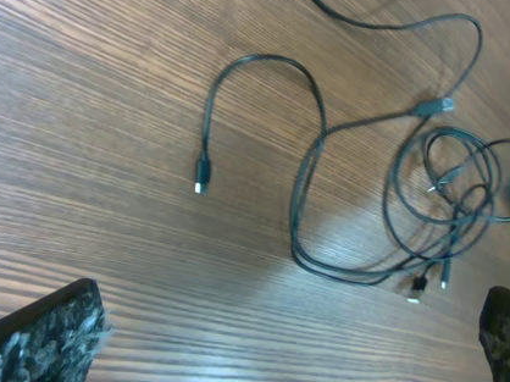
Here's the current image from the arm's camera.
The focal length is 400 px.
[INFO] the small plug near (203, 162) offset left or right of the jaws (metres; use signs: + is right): -0.06
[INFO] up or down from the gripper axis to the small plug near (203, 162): down
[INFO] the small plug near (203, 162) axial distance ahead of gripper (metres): 0.18
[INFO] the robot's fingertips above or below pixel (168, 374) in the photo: above
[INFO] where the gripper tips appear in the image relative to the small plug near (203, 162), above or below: below
